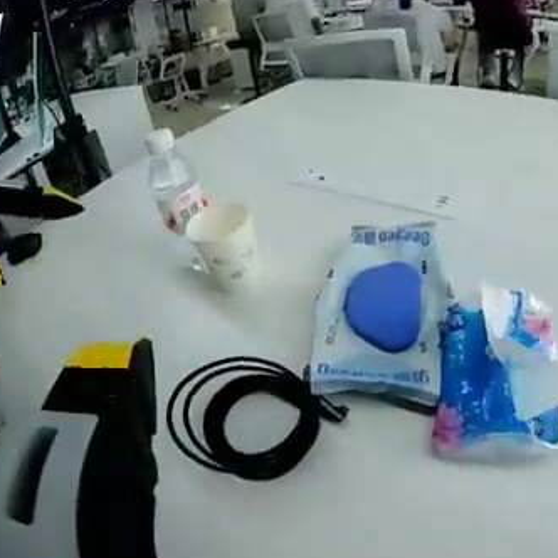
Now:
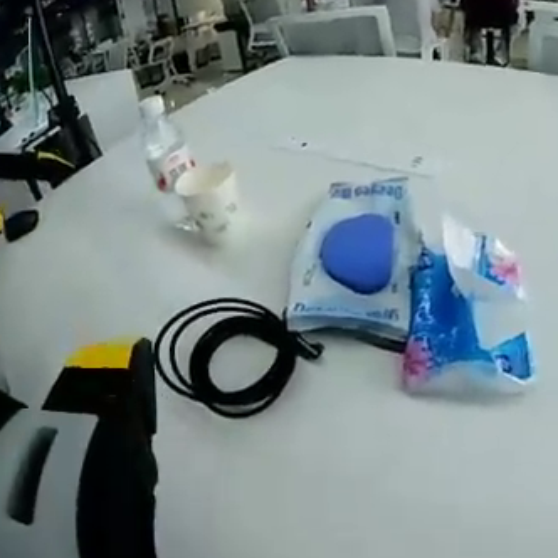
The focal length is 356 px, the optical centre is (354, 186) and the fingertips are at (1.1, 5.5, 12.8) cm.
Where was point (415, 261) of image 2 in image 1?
[445, 317]
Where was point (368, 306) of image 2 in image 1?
[396, 367]
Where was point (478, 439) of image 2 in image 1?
[507, 502]
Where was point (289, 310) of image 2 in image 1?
[313, 371]
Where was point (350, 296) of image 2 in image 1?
[376, 355]
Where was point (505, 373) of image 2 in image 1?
[538, 439]
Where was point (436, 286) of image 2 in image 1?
[469, 348]
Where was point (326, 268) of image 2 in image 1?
[351, 323]
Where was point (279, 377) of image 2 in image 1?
[301, 440]
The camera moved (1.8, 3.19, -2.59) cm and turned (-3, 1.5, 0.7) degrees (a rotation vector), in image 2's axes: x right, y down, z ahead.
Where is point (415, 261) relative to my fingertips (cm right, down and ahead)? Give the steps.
In image 1: (445, 317)
Lens distortion: too large to triangulate
Estimated depth: about 35.2 cm
Right of the camera: about 6.2 cm
Down from the camera: about 7.6 cm
From the fingertips = (right, down, depth) - fingertips = (6.2, 7.6, 35.2) - (1.1, 5.5, 12.8) = (5.1, 2.1, 22.4) cm
Between the fingers? no
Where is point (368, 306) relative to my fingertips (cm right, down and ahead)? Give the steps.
In image 1: (396, 367)
Lens distortion: too large to triangulate
Estimated depth: about 31.1 cm
Right of the camera: about 1.3 cm
Down from the camera: about 11.0 cm
From the fingertips = (right, down, depth) - fingertips = (1.3, 11.0, 31.1) - (1.1, 5.5, 12.8) = (0.2, 5.5, 18.3) cm
Between the fingers? no
